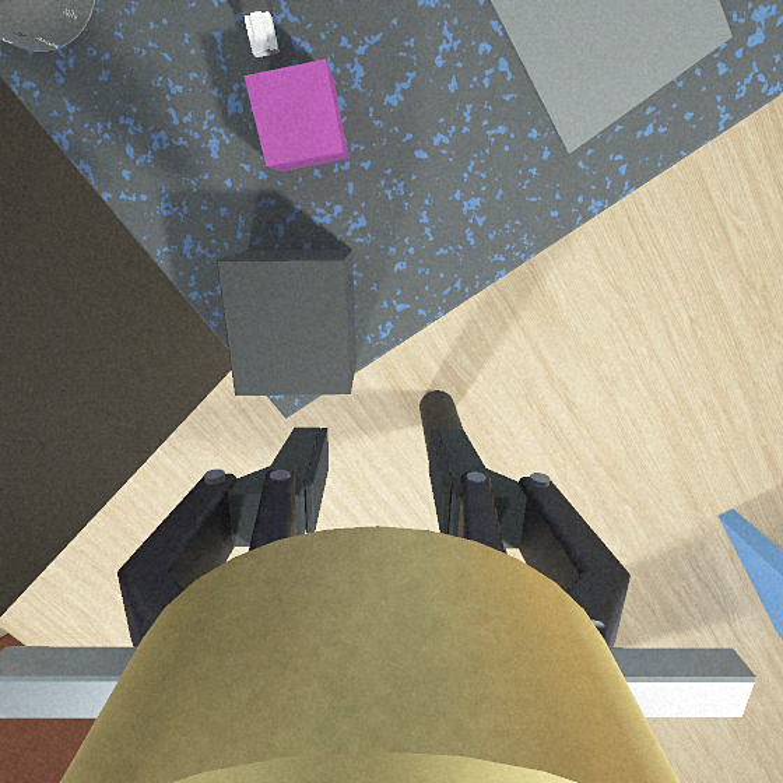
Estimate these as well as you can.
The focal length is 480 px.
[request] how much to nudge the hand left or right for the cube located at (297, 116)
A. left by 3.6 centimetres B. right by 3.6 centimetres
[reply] A
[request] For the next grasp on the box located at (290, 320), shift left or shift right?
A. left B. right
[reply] A
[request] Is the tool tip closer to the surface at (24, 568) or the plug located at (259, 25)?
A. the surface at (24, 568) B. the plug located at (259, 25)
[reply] B
